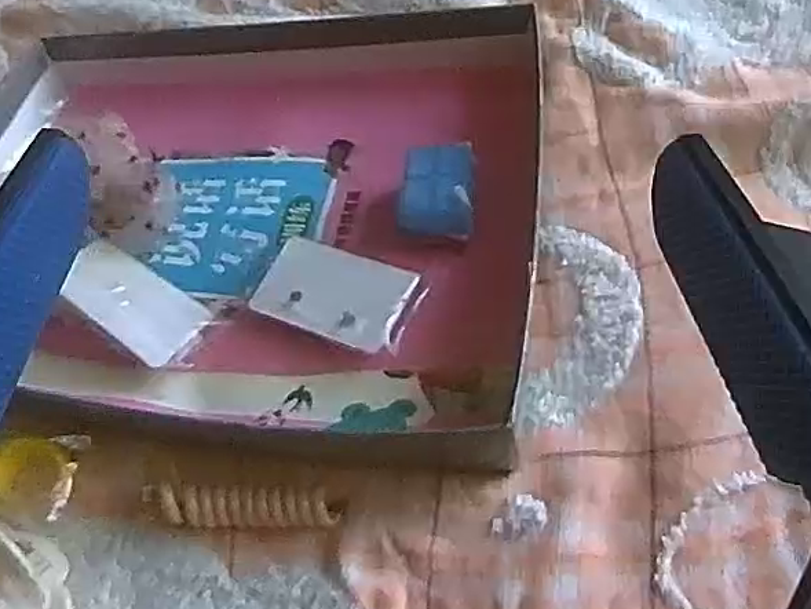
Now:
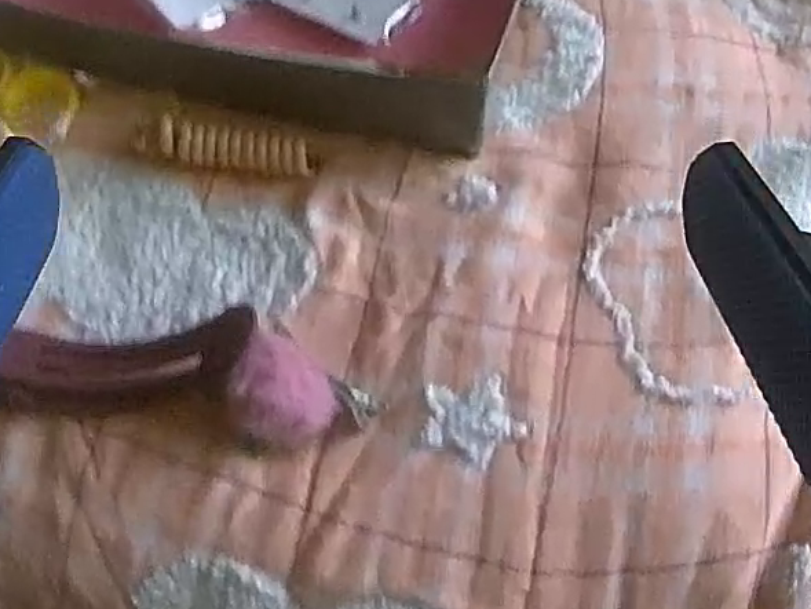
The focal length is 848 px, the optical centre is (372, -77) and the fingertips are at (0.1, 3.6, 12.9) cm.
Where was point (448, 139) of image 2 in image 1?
[481, 463]
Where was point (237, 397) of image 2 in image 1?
out of view
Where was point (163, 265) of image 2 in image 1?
out of view
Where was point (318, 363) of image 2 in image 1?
out of view
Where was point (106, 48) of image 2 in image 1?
[83, 415]
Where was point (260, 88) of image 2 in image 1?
[261, 442]
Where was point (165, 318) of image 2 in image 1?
out of view
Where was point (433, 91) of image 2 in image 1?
[455, 417]
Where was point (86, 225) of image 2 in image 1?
[113, 601]
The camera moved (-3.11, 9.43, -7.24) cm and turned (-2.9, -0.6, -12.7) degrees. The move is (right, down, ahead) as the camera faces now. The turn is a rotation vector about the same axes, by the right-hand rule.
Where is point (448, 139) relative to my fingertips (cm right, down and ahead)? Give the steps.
Match in image 1: (481, 463)
Lens distortion: too large to triangulate
Depth ≈ 33.3 cm
Right of the camera ≈ 3.1 cm
Down from the camera ≈ 8.7 cm
From the fingertips = (right, down, depth) − fingertips = (3.1, 8.7, 33.3) − (0.1, 3.6, 12.9) = (3.0, 5.1, 20.4) cm
Would closing now pinch that exact spot? no
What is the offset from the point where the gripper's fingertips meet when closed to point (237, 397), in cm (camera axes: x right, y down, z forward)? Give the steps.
Match in image 1: out of view, so can't triangulate
Depth ≈ 22.8 cm
Right of the camera ≈ -4.1 cm
Down from the camera ≈ 14.5 cm
From the fingertips = (right, down, depth) − fingertips = (-4.1, 14.5, 22.8) − (0.1, 3.6, 12.9) = (-4.2, 10.9, 9.9) cm
Would closing now pinch that exact spot? no
